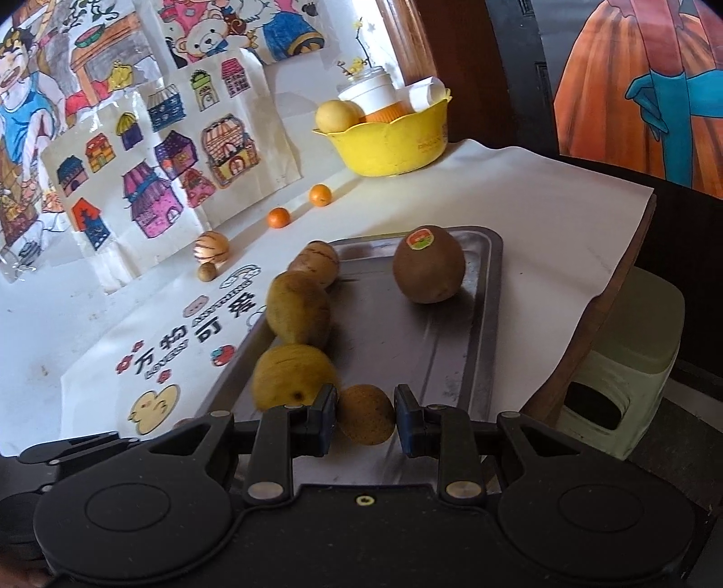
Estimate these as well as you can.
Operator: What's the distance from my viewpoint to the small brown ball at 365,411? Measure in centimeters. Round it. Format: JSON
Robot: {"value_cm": 13}
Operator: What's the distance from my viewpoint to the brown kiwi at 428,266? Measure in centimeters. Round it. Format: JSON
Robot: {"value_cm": 23}
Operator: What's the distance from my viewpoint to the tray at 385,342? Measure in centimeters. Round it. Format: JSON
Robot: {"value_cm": 24}
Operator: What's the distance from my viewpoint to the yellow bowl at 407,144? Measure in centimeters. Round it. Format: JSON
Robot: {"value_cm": 42}
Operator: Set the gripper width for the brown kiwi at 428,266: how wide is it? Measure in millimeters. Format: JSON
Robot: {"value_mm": 53}
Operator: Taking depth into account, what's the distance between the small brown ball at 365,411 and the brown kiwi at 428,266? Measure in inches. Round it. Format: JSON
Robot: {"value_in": 5}
